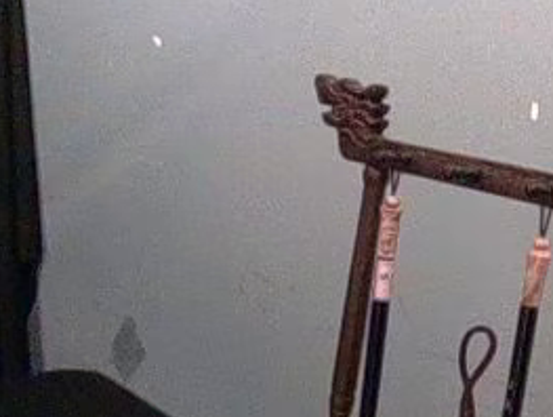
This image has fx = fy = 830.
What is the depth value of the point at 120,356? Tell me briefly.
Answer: It's 93.5 centimetres away.
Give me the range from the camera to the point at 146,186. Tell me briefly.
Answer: About 86.0 centimetres from the camera.
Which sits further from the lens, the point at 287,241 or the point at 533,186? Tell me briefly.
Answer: The point at 287,241 is deeper.
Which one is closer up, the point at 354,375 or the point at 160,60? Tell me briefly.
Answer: The point at 354,375 is nearer the lens.
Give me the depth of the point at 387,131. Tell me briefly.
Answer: Its depth is about 60.3 centimetres.
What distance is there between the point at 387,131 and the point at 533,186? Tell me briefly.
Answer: Around 28.1 centimetres.
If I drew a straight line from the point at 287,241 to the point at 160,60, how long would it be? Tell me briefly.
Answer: Looks like 23.2 centimetres.
